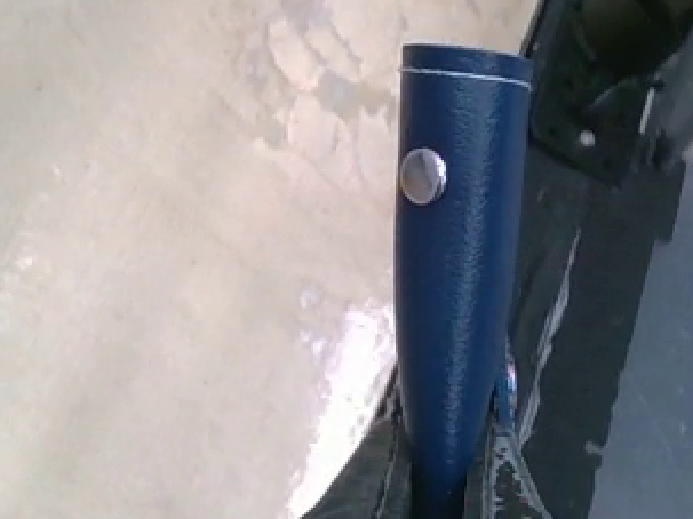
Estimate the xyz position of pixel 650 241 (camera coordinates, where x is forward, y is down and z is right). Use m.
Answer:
(0.572, -0.011, 0.183)

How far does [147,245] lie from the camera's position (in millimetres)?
466

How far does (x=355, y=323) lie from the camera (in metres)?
0.491

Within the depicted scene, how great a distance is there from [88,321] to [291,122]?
0.147 m

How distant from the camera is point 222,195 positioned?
0.488 m

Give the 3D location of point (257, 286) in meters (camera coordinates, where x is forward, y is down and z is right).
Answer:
(0.478, 0.013, -0.040)

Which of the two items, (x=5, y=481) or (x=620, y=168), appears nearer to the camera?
(x=5, y=481)

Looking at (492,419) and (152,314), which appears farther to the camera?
(152,314)

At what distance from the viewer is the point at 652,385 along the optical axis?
53.5cm

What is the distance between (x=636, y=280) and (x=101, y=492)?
31.4 centimetres

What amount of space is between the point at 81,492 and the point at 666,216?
14.47 inches

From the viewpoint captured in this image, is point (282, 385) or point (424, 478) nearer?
point (424, 478)

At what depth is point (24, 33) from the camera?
47.9 cm

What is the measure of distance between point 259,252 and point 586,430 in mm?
194

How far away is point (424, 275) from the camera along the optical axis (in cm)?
11.9

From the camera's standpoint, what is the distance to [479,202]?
0.116 m

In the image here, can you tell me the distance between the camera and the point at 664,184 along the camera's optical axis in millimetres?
593
